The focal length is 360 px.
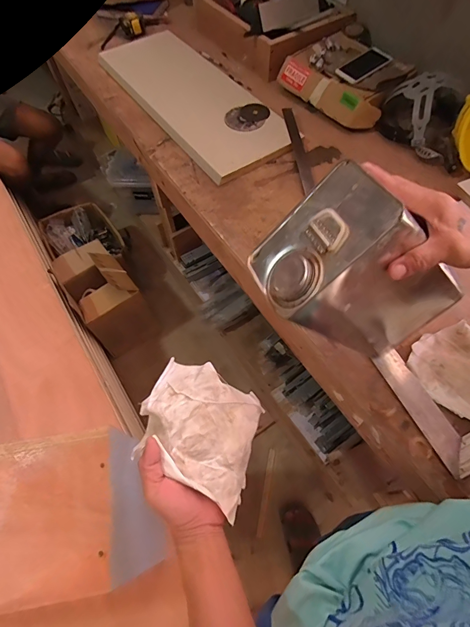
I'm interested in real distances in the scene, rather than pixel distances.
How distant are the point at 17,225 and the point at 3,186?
17.8 centimetres

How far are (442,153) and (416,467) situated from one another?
667 mm

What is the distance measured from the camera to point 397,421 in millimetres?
553

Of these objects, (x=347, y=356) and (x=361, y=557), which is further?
(x=347, y=356)

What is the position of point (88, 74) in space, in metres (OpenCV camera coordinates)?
(-0.406, -0.665, 0.994)

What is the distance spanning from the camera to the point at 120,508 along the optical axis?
1.771 feet

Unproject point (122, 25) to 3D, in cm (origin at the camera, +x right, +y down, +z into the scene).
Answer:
(-32.9, -84.5, 104.7)

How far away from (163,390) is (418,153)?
0.779 metres

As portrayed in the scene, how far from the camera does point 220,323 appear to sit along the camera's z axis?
1215 millimetres

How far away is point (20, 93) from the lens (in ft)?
6.235

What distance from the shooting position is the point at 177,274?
166.1 cm

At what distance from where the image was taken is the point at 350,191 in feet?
1.178

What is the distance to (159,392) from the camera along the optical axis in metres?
0.445

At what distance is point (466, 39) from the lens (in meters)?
0.893

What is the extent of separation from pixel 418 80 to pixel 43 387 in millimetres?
1189

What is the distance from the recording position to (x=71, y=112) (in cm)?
188.4

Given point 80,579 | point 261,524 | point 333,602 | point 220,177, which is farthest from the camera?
point 261,524

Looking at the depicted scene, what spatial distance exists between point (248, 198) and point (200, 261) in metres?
0.536

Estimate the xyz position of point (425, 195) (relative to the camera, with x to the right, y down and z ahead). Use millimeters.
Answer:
(193, -119, 361)

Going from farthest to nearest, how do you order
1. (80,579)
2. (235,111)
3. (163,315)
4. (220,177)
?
(163,315) > (235,111) > (220,177) > (80,579)

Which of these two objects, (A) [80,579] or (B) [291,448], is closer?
(A) [80,579]

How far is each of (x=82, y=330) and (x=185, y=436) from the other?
0.891 m

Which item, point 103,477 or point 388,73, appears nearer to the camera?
point 103,477
